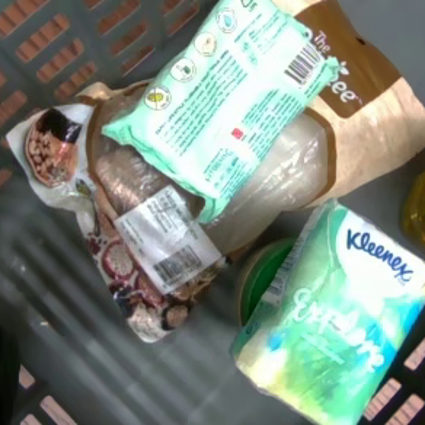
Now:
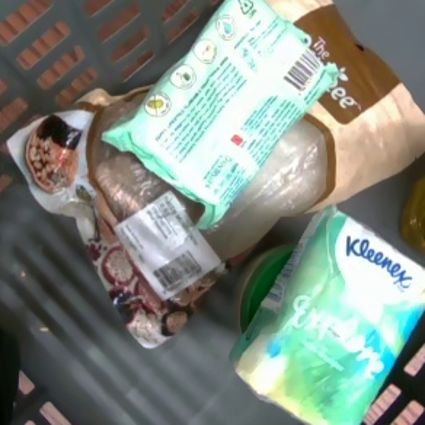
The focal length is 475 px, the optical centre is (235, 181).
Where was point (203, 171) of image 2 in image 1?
[203, 164]
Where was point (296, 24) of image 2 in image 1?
[296, 17]
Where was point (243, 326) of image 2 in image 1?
[244, 320]
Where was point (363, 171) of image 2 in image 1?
[363, 165]
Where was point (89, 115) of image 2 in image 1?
[89, 109]
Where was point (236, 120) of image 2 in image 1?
[237, 113]
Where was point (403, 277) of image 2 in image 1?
[404, 270]
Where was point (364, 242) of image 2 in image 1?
[365, 235]
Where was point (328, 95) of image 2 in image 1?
[328, 89]
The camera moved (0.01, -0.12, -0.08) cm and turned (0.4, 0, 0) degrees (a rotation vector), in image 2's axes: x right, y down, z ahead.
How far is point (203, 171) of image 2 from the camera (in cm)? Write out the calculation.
Match in image 1: (203, 164)
Lens distortion: small
Corrected for the turn = (203, 164) rotated by (-0.4, 0, 0) degrees = (203, 167)
Parallax in y = 167 − 171 = -4 px, too small to triangulate
Depth by eye ≈ 23.5 cm
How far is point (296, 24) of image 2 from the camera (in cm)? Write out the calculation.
Match in image 1: (296, 17)
Lens distortion: small
Corrected for the turn = (296, 17) rotated by (-0.4, 0, 0) degrees = (296, 21)
Parallax in y = 21 − 24 = -3 px, too small to triangulate
Depth by eye ≈ 28.7 cm
